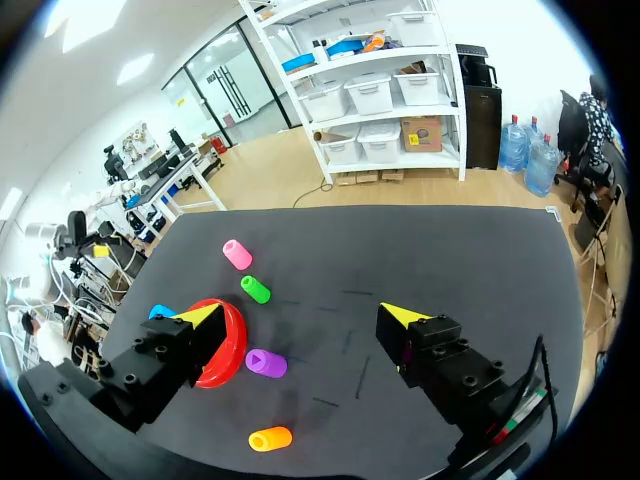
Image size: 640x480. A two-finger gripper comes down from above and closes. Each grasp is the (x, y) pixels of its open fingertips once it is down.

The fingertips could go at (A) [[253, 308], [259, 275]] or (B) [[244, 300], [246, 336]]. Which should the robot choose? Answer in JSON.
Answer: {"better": "A", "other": "misses"}

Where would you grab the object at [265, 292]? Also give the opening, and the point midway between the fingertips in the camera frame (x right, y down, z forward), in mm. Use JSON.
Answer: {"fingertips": [[248, 302], [266, 281]], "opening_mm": 46, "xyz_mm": [-81, 95, 328]}

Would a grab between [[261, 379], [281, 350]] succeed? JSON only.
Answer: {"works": true}

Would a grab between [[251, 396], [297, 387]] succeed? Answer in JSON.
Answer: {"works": false, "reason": "misses"}

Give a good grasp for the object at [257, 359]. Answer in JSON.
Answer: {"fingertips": [[263, 382], [274, 346]]}

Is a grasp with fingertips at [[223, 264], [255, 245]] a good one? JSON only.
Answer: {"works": true}

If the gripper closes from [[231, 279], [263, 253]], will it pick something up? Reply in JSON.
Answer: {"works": false, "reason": "misses"}

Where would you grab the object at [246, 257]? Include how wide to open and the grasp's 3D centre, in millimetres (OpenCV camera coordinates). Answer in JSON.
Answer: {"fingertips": [[228, 265], [248, 245]], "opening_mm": 58, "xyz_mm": [-138, 44, 404]}

